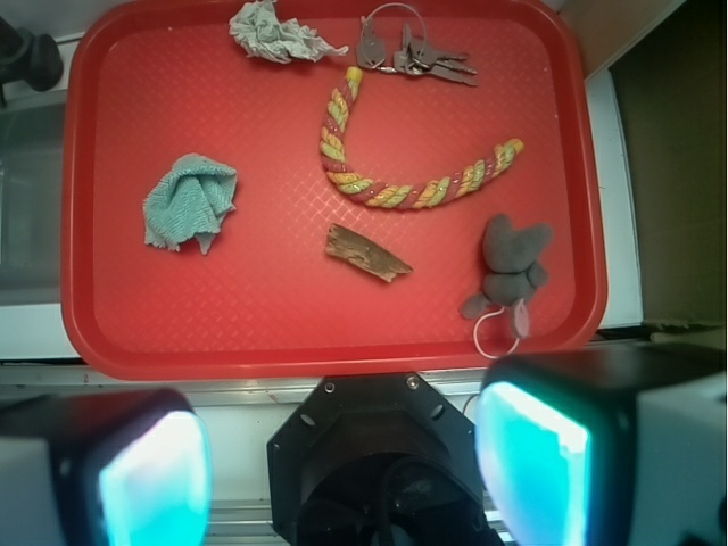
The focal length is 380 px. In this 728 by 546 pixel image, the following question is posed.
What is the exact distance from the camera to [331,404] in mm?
259

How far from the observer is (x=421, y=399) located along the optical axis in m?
0.257

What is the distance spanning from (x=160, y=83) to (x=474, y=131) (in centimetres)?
24.6

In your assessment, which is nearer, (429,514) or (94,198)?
(429,514)

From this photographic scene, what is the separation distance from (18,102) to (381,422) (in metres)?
0.383

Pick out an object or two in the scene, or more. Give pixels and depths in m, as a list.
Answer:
- tray [341,346]: 0.272 m

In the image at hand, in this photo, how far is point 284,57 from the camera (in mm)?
271

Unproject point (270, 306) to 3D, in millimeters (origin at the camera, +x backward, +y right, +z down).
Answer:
(-273, -55, 20)

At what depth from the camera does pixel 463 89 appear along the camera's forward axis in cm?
28.7

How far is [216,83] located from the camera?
281 millimetres

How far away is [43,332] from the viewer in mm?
273

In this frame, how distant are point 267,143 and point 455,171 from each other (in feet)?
0.469

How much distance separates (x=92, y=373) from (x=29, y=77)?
239 millimetres

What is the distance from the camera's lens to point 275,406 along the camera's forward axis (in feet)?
0.892

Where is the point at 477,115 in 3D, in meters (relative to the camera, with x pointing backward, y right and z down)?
(-0.286, 0.102, -0.126)

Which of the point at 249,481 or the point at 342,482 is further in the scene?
the point at 249,481

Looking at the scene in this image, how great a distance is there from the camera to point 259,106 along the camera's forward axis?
28.1cm
